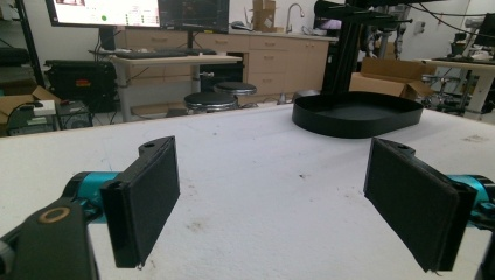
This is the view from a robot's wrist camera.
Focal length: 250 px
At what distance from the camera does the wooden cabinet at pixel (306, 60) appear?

About 2.907 m.

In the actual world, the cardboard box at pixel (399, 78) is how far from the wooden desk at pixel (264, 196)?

About 1.931 m.

